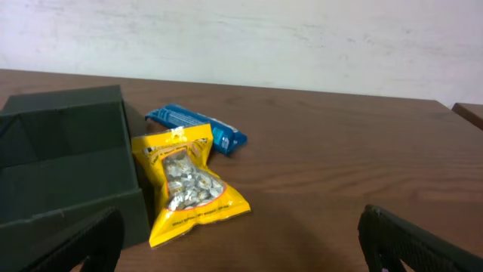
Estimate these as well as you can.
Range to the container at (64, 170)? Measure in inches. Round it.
13

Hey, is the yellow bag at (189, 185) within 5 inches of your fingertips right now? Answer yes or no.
no

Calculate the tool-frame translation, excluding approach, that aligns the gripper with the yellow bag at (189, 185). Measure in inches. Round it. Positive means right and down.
[-2, 4]

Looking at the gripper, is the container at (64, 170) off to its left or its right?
left

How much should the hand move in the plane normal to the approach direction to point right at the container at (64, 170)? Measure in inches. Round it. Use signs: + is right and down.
[-9, 4]

